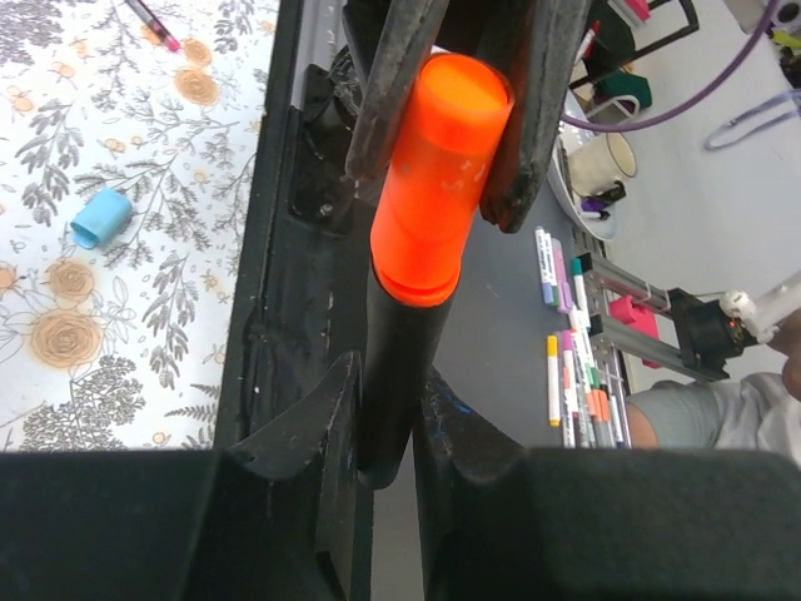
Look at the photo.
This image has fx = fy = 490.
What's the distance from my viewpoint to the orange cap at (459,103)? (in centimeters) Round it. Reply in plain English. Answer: From the viewpoint of this photo, the orange cap at (459,103) is 6 cm away.
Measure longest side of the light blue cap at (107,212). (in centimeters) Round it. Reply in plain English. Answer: The length of the light blue cap at (107,212) is about 5 cm.
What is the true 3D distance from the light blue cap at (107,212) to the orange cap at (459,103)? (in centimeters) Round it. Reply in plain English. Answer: distance from the light blue cap at (107,212) to the orange cap at (459,103) is roughly 36 cm
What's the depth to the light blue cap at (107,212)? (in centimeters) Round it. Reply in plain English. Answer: The estimated depth of the light blue cap at (107,212) from the camera is 35 cm.
